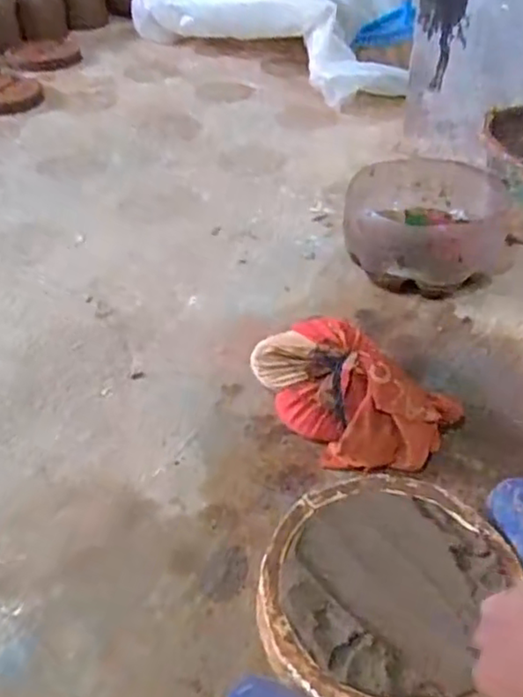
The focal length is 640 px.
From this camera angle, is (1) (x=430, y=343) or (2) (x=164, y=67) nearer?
(1) (x=430, y=343)

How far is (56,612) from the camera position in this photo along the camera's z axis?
1.962ft

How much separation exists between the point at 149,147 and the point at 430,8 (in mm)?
602

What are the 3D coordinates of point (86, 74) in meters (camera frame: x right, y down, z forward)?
(-0.458, -0.718, 1.728)

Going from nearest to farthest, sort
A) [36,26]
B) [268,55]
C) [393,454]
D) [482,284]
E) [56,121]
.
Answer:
1. [393,454]
2. [482,284]
3. [56,121]
4. [268,55]
5. [36,26]

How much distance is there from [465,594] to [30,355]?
2.066ft

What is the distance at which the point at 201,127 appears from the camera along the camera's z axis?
1.400 meters

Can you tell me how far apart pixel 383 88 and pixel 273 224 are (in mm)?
551

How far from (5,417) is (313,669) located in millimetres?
488

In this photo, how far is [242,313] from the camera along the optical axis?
3.050 feet

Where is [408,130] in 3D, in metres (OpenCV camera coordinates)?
(0.297, -0.438, 1.307)

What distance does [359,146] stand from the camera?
1.396 metres

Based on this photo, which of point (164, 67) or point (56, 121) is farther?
point (164, 67)

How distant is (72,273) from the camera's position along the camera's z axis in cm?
103.2

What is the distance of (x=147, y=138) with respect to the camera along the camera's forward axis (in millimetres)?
1397

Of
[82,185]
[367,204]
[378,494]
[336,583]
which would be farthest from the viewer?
[82,185]

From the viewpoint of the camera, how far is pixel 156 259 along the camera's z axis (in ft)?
3.526

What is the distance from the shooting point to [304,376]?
0.746 m

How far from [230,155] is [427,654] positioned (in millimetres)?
1083

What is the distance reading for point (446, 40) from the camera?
1.182 metres

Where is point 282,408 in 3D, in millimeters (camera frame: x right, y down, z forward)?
(25, 71, 756)

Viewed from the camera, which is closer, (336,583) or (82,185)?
(336,583)

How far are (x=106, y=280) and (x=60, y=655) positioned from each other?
1.985 ft
